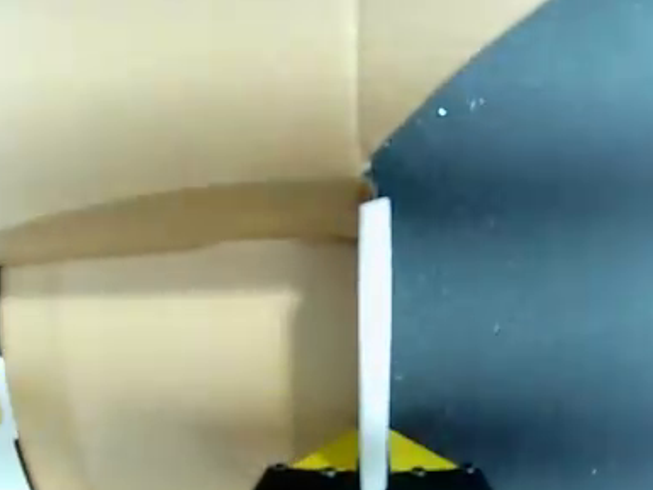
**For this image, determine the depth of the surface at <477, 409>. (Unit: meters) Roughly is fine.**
Looks like 0.10 meters.

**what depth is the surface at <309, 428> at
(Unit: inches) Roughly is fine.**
Looks like 4 inches.

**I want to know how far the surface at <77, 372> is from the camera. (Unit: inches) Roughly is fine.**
The surface at <77, 372> sits about 4 inches away.

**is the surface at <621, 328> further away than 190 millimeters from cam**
No

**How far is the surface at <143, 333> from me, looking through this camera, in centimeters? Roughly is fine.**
Its depth is about 11 centimeters.

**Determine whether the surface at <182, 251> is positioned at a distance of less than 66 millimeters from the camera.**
No

